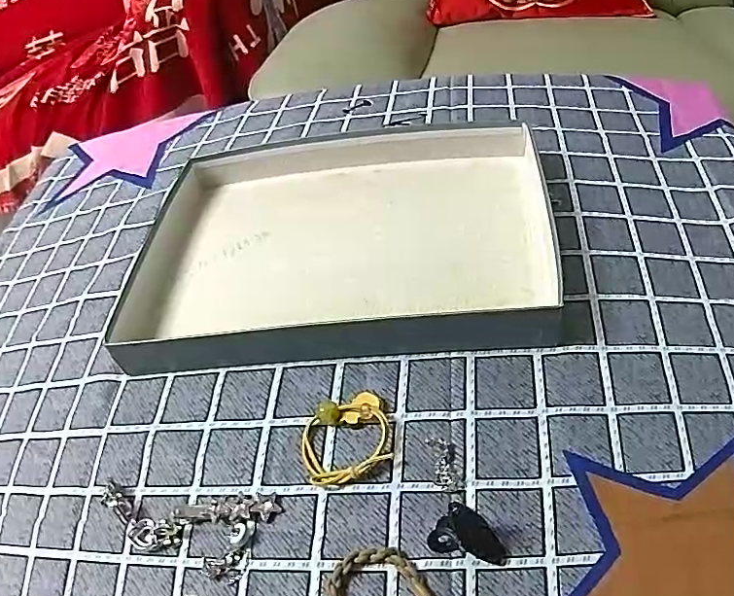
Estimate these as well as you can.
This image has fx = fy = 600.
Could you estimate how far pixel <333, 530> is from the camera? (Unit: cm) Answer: 28 centimetres
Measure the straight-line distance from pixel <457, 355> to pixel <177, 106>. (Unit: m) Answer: 0.89 metres
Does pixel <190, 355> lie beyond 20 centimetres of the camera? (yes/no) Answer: yes
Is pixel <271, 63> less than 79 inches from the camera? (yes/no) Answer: yes
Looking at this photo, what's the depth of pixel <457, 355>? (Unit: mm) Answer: 346 millimetres
